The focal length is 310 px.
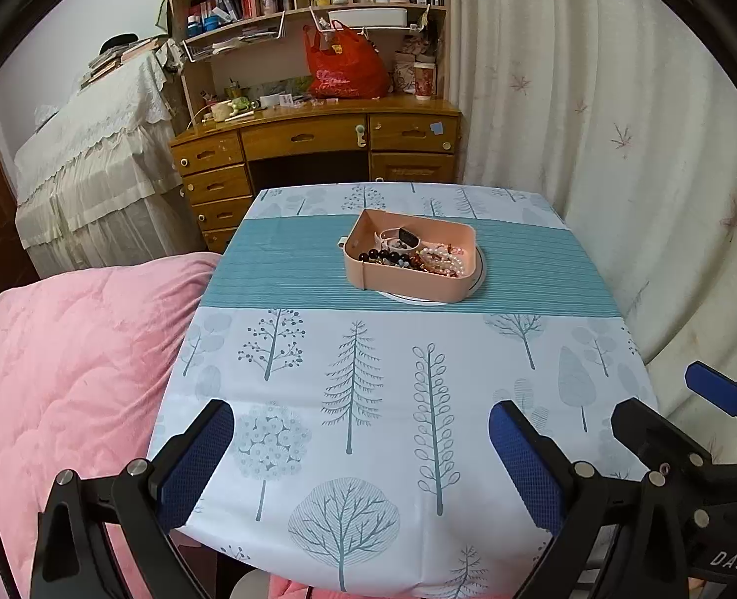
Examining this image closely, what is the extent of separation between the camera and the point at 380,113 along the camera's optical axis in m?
0.959

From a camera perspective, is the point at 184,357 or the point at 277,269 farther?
the point at 277,269

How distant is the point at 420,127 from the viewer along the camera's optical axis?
3.264 ft

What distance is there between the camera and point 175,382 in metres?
0.319

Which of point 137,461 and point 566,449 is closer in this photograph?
point 137,461

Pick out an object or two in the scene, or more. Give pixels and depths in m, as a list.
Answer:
- bench (533, 278): 0.423 m
- watch (404, 237): 0.473 m
- pink tray (412, 283): 0.386 m

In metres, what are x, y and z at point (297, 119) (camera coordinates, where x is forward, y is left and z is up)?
(0.964, 0.254, 0.672)

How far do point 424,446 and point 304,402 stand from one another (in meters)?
0.133

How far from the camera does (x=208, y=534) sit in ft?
0.654

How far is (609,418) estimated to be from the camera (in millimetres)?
262

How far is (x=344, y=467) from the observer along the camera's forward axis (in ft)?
0.845

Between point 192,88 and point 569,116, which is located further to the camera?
point 192,88

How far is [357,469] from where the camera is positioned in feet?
0.839

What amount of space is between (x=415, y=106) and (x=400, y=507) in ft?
3.890

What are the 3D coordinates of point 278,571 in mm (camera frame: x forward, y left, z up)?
(182, 78, -241)

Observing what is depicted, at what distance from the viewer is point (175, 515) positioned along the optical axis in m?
0.056

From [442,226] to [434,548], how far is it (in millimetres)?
420

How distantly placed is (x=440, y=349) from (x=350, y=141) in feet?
3.163
